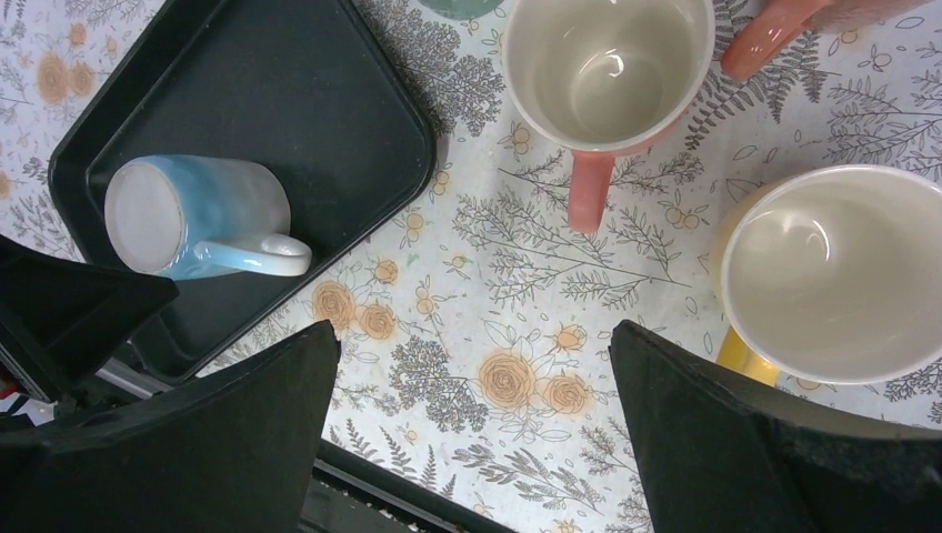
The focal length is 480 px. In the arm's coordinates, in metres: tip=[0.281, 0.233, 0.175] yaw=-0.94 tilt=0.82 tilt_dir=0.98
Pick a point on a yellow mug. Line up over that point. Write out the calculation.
Yellow mug: pixel (825, 250)
Spot straight below the gripper: (570, 270)
Offset right in the image ≈ 0.139 m
Offset up in the image ≈ 0.015 m
Image right, in the arm's axes = (cos(yaw), sin(yaw)) = (cos(-0.94), sin(-0.94)) = (0.590, -0.808)
Image up, in the arm's axes = (-sin(yaw), cos(yaw)) = (0.808, 0.590)
Move = offset right × image right + offset up × image up = 0.139 × (0.590, -0.808) + 0.015 × (0.808, 0.590) = (0.094, -0.103) m
Target = tip + move = (0.281, 0.233) + (0.094, -0.103) = (0.375, 0.130) m
Distance to move = √(0.094² + (-0.103)²) = 0.139 m
Lined up before moving (within 0.02 m)? 0.139 ≥ 0.02, so no
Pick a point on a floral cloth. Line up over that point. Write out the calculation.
Floral cloth: pixel (475, 302)
Spot straight below the gripper: (570, 270)
Offset right in the image ≈ -0.063 m
Offset up in the image ≈ -0.024 m
Image right, in the arm's axes = (cos(yaw), sin(yaw)) = (cos(-0.94), sin(-0.94)) = (0.590, -0.808)
Image up, in the arm's axes = (-sin(yaw), cos(yaw)) = (0.808, 0.590)
Move = offset right × image right + offset up × image up = -0.063 × (0.590, -0.808) + (-0.024) × (0.808, 0.590) = (-0.057, 0.037) m
Target = tip + move = (0.281, 0.233) + (-0.057, 0.037) = (0.224, 0.270) m
Distance to move = √((-0.057)² + 0.037²) = 0.068 m
Lined up before moving (within 0.02 m)? 0.068 ≥ 0.02, so no
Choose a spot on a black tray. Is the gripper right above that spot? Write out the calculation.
Black tray: pixel (257, 80)
Spot straight below the gripper: (570, 270)
Offset right in the image ≈ -0.241 m
Offset up in the image ≈ 0.141 m
Image right, in the arm's axes = (cos(yaw), sin(yaw)) = (cos(-0.94), sin(-0.94)) = (0.590, -0.808)
Image up, in the arm's axes = (-sin(yaw), cos(yaw)) = (0.808, 0.590)
Move = offset right × image right + offset up × image up = -0.241 × (0.590, -0.808) + 0.141 × (0.808, 0.590) = (-0.028, 0.278) m
Target = tip + move = (0.281, 0.233) + (-0.028, 0.278) = (0.253, 0.511) m
Distance to move = √((-0.028)² + 0.278²) = 0.279 m
Lined up (within 0.02 m)? 0.279 ≥ 0.02, so no
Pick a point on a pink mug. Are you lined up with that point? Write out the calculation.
Pink mug: pixel (780, 27)
Spot straight below the gripper: (570, 270)
Offset right in the image ≈ 0.096 m
Offset up in the image ≈ 0.107 m
Image right, in the arm's axes = (cos(yaw), sin(yaw)) = (cos(-0.94), sin(-0.94)) = (0.590, -0.808)
Image up, in the arm's axes = (-sin(yaw), cos(yaw)) = (0.808, 0.590)
Move = offset right × image right + offset up × image up = 0.096 × (0.590, -0.808) + 0.107 × (0.808, 0.590) = (0.143, -0.014) m
Target = tip + move = (0.281, 0.233) + (0.143, -0.014) = (0.424, 0.219) m
Distance to move = √(0.143² + (-0.014)²) = 0.144 m
Lined up (within 0.02 m)? 0.144 ≥ 0.02, so no
